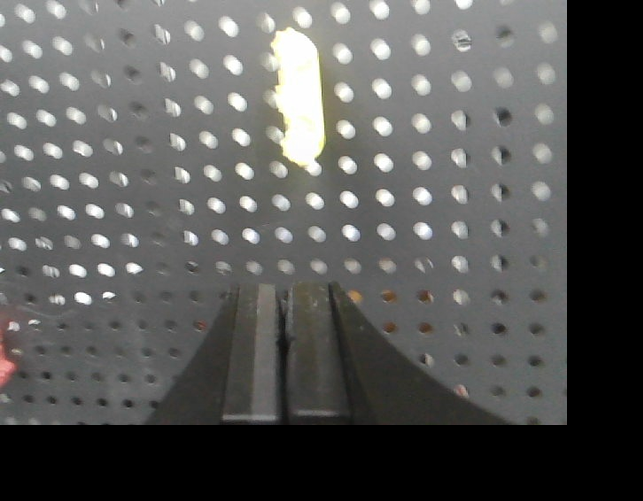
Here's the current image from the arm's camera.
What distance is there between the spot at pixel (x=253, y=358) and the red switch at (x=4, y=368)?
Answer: 0.231 meters
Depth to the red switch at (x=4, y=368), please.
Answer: 0.245 meters
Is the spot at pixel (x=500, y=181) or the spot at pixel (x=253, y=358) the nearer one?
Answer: the spot at pixel (x=253, y=358)
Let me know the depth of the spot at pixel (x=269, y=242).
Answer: 0.209 meters
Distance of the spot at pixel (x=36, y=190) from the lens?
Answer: 0.224 meters
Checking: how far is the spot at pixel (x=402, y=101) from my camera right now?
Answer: 0.186 meters
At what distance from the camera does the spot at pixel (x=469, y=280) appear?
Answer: 0.198 meters
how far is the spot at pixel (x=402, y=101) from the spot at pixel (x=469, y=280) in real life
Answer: 0.085 meters
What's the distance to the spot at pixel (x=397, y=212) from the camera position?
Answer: 0.196 meters
